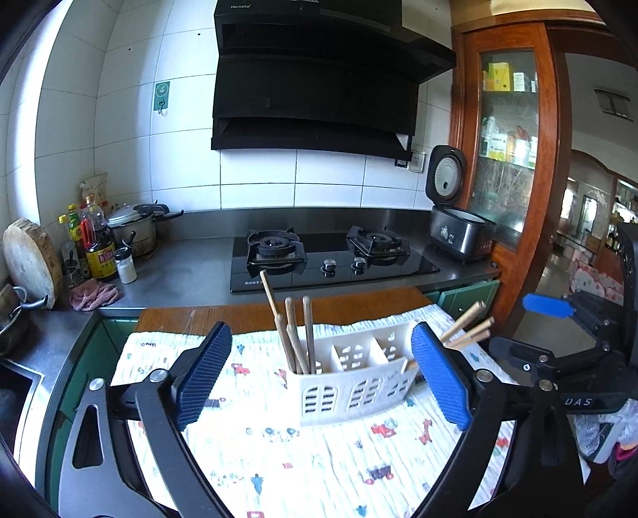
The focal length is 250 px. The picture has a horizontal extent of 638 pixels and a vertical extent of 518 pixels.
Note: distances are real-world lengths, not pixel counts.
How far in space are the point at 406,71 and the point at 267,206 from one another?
876 mm

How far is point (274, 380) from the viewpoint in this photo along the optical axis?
388mm

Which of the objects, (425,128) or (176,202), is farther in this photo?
(425,128)

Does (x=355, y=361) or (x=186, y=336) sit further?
(x=186, y=336)

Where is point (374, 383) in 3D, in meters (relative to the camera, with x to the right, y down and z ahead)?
(0.067, 0.162, 0.282)

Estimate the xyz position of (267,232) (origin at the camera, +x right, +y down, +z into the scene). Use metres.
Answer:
(-0.214, -0.100, 0.946)

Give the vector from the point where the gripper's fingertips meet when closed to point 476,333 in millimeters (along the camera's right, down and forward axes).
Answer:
(172, 50, 94)

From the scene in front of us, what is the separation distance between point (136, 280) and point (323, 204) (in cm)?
85.0

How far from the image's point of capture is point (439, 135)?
3.690ft

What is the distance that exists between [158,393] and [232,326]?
1.576ft

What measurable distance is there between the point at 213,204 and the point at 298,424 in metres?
0.936

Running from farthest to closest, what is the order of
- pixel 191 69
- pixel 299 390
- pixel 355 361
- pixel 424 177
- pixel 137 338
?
pixel 424 177 → pixel 191 69 → pixel 137 338 → pixel 355 361 → pixel 299 390

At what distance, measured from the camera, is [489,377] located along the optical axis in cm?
6.8

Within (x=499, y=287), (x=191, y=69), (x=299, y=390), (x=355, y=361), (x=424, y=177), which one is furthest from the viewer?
(x=424, y=177)

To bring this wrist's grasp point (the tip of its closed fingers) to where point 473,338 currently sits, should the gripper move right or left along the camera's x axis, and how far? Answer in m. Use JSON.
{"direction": "right", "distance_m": 0.166}

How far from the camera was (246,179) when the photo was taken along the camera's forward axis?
3.203ft

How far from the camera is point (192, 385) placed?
0.247 feet

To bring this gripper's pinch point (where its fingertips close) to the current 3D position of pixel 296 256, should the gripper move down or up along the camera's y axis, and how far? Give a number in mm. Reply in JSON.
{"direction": "up", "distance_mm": 38}

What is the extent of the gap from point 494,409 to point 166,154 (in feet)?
3.780

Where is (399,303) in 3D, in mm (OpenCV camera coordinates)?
(211, 125, 638)

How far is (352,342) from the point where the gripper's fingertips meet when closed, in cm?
21.4

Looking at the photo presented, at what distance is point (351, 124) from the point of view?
91.6 centimetres

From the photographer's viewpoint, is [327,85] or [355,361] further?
[327,85]

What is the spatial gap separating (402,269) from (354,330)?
16.49 inches

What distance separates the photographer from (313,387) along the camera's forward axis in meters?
0.261

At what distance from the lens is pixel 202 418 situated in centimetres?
29.3

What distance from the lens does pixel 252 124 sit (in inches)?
33.20
